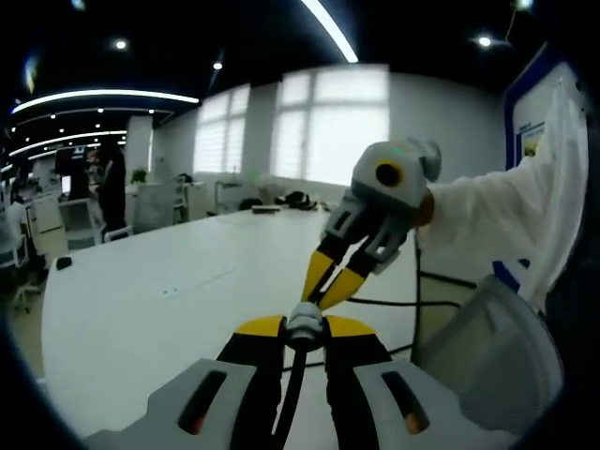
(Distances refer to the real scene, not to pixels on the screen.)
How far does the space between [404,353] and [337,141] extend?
2.477m

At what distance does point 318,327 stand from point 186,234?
95.1 cm

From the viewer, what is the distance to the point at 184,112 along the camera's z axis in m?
3.687

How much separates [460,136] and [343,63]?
181.4 cm

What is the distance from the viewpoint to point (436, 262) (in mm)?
2147

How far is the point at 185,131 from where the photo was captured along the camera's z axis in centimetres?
375.7

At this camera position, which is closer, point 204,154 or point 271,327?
point 271,327

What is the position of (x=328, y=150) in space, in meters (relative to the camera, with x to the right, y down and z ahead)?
(0.334, -0.996, 2.452)

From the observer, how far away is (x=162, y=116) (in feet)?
12.874

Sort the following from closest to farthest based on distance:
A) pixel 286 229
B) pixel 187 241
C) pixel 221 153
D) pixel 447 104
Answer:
pixel 187 241 → pixel 286 229 → pixel 447 104 → pixel 221 153

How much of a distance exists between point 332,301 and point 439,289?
2626 millimetres

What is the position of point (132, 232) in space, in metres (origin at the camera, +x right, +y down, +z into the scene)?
(-1.337, 0.050, 1.129)

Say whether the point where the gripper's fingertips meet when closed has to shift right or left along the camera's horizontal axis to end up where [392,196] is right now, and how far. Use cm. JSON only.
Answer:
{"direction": "right", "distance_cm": 8.2}

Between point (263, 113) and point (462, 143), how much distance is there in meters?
2.863

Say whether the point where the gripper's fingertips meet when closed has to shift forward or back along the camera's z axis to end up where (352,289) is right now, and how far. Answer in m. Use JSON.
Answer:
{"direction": "forward", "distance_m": 0.039}

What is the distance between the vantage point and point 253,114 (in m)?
2.838

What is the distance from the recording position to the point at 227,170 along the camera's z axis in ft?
10.871

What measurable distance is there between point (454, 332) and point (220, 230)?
1035 mm

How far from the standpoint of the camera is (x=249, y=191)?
1.747 meters

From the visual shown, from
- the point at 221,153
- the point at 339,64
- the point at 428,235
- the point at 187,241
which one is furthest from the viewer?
the point at 221,153

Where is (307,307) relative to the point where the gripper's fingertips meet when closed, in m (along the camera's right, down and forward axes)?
(0.000, -0.008, 0.002)

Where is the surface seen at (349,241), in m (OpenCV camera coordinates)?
(0.046, 0.015, 0.192)

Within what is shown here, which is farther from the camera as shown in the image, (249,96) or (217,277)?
(249,96)

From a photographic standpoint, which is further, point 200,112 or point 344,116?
point 200,112

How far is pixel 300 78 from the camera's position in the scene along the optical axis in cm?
234.8

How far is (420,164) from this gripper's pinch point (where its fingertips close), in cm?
15.7

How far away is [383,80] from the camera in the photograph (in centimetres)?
186.5
